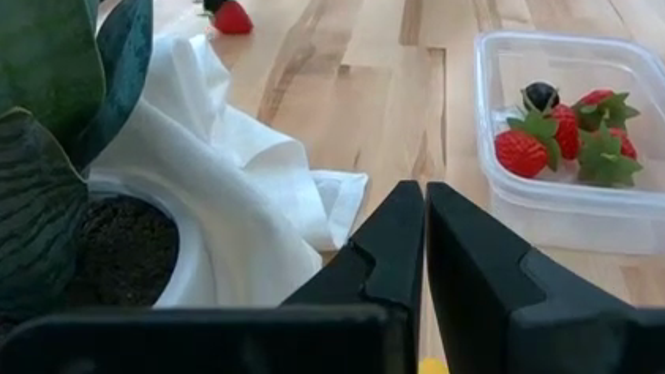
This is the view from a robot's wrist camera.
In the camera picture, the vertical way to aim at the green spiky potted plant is up.
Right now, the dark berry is 0.287m from the gripper tips.
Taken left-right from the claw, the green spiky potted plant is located 0.090m to the left.
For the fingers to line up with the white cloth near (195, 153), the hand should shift 0.075m to the left.
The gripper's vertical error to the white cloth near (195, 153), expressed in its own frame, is 0.020m down.
